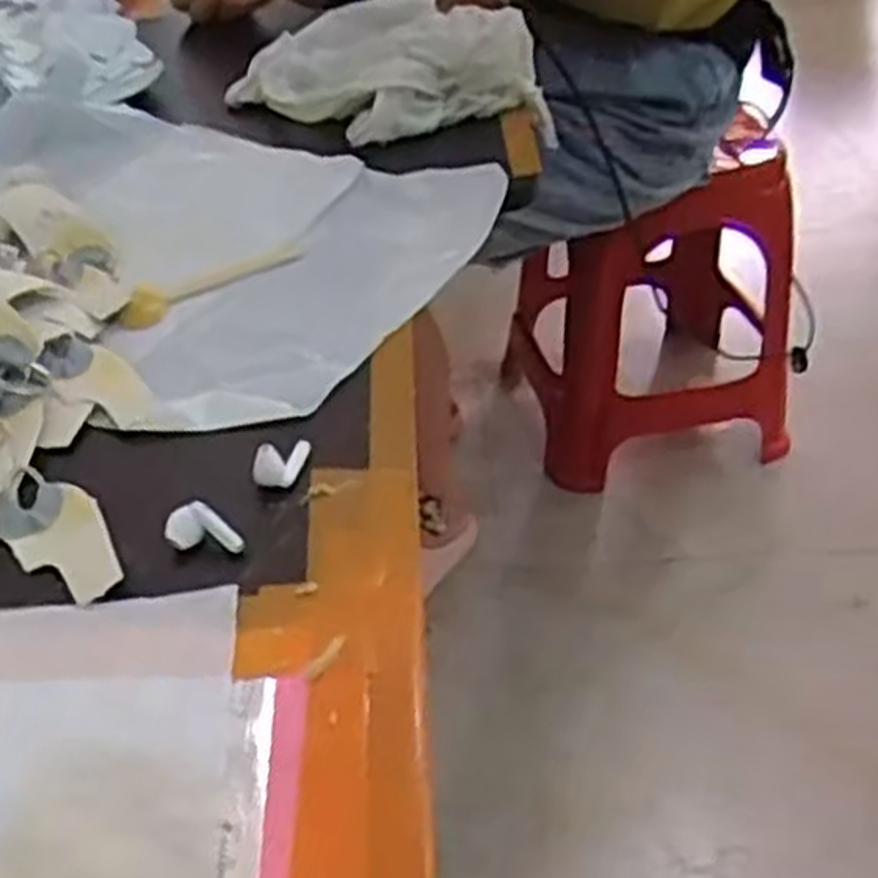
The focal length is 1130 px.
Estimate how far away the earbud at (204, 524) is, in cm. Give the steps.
Opposite edges: (164, 534), (243, 539)
Physical size: about 3.2 cm
Size in pixels = sqrt((243 - 164)^2 + (539 - 534)^2) = 79 px
Distance from the camera = focal length * physical size / size in pixels = 1130 * 3.2 / 79 = 45.8 cm
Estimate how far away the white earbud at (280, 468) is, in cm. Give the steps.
Opposite edges: (253, 460), (307, 460)
Physical size: about 2.3 cm
Size in pixels = 307 - 253 = 54 px
Distance from the camera = focal length * physical size / size in pixels = 1130 * 2.3 / 54 = 48.1 cm
